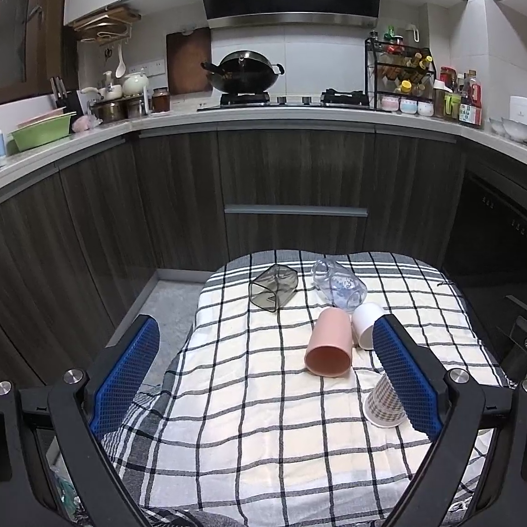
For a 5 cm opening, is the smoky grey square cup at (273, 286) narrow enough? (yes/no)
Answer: No
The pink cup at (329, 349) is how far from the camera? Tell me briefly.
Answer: 42.7 cm or so.
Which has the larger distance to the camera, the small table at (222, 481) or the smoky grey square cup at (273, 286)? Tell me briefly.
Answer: The smoky grey square cup is farther.
